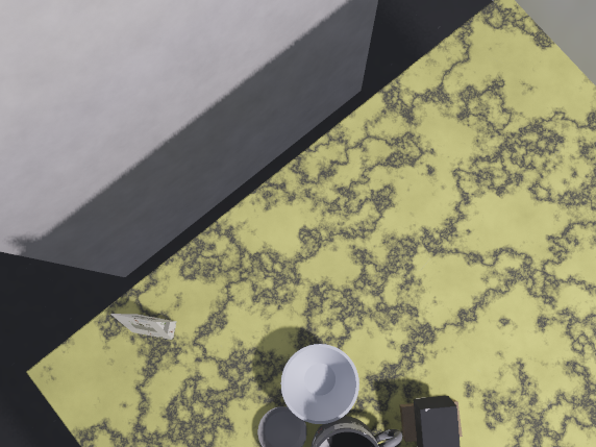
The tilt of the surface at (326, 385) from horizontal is 1 deg.
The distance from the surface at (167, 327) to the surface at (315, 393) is 21.1 cm.
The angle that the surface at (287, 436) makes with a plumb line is 90 deg.
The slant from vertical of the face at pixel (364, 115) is 90 deg.
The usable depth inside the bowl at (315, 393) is 4.6 cm.
